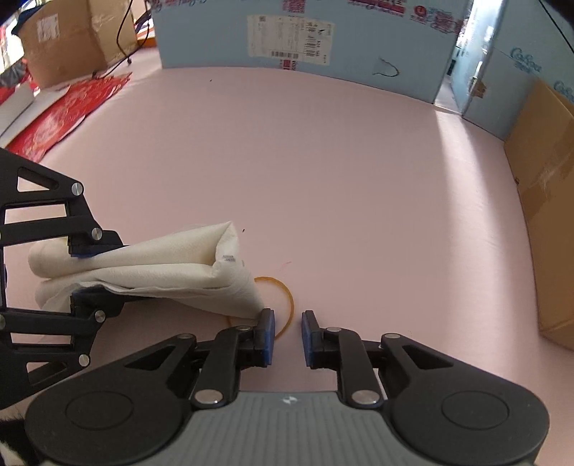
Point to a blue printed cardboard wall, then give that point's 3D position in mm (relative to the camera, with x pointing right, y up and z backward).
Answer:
[359,42], at (97, 296, -275)

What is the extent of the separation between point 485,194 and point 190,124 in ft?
1.12

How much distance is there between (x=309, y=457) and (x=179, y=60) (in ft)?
1.74

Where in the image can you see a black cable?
(117,41)

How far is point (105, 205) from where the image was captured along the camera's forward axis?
207 mm

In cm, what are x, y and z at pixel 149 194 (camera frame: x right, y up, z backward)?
(-12.5, 5.6, -21.4)

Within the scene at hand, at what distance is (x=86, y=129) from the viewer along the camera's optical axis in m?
0.28

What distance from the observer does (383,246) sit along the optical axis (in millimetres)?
196

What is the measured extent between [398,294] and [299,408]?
145mm

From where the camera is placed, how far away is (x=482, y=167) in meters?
0.26

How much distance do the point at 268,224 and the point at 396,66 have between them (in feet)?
1.01

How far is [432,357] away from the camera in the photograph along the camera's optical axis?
0.07 metres

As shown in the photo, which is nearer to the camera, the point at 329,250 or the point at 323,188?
the point at 329,250

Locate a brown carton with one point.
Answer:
(545, 214)

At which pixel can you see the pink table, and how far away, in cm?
(322,179), 22.7 cm

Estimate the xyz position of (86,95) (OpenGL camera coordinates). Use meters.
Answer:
(-0.395, 0.314, -0.337)

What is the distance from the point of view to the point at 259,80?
0.32m

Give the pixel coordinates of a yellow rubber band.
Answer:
(287, 290)

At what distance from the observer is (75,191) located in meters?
0.10

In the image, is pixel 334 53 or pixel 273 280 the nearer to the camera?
pixel 273 280

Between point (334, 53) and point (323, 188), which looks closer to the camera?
point (323, 188)

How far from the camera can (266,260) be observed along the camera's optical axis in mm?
186
